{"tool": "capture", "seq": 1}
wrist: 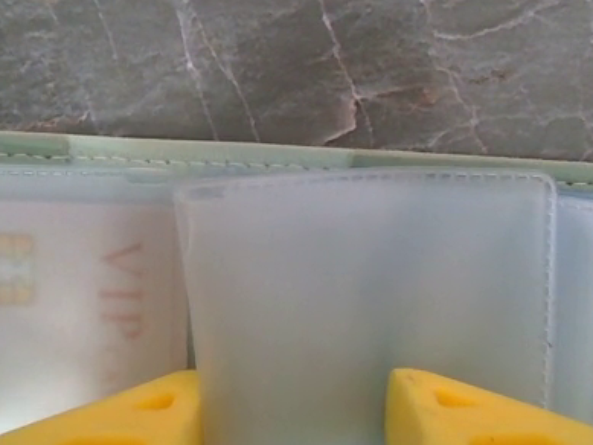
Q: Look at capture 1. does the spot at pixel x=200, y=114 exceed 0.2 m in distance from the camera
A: No.
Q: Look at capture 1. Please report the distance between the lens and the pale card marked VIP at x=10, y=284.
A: 0.092 m.
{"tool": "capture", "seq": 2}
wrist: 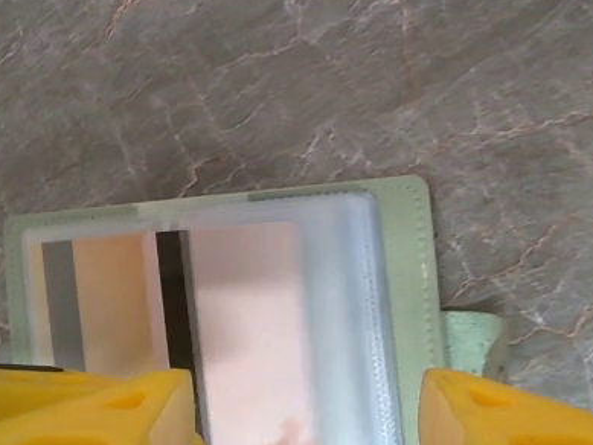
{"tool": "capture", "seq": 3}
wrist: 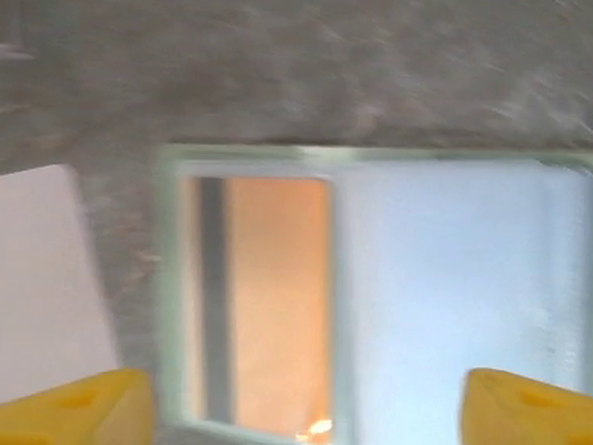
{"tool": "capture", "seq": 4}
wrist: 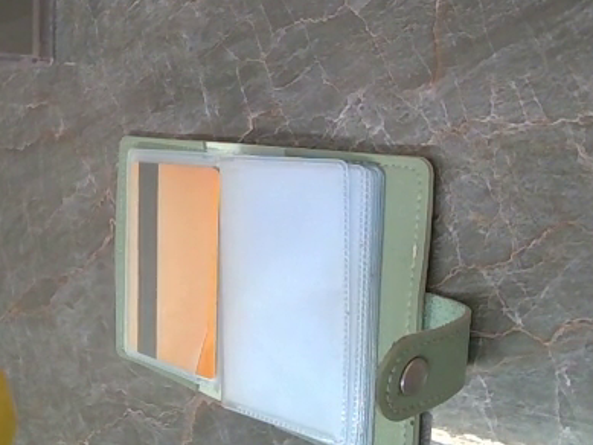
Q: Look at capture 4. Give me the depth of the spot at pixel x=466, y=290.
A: 0.178 m.
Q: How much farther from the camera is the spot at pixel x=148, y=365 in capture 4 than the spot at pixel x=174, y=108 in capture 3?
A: 0.061 m.
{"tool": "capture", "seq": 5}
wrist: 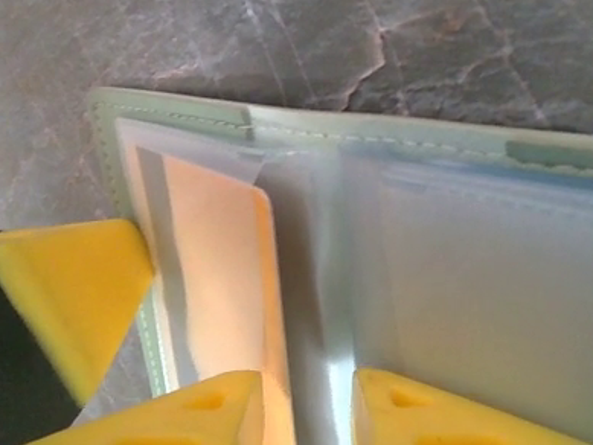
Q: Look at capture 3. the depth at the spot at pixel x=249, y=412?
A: 0.208 m.
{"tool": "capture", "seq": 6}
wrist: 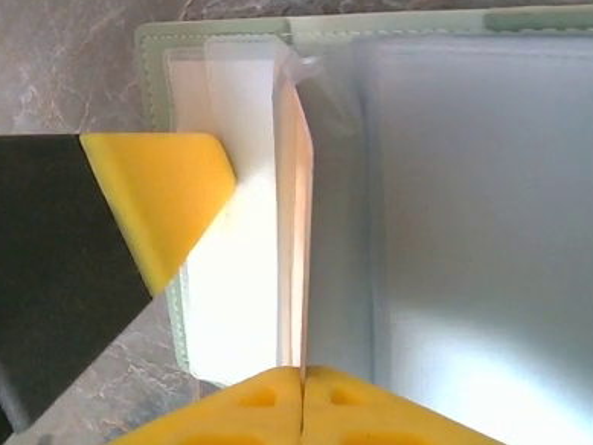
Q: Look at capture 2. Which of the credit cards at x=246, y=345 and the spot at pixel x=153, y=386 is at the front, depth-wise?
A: The spot at pixel x=153, y=386.
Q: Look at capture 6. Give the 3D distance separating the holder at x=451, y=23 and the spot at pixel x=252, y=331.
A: 0.094 m.
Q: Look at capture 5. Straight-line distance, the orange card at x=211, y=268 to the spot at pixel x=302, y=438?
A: 0.036 m.
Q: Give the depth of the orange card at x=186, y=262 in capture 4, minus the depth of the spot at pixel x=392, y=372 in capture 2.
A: 0.066 m.
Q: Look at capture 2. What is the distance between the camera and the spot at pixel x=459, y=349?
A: 0.178 m.
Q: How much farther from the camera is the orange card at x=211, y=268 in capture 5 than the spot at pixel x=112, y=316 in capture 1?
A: 0.025 m.
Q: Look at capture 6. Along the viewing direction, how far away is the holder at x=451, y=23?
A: 0.096 m.
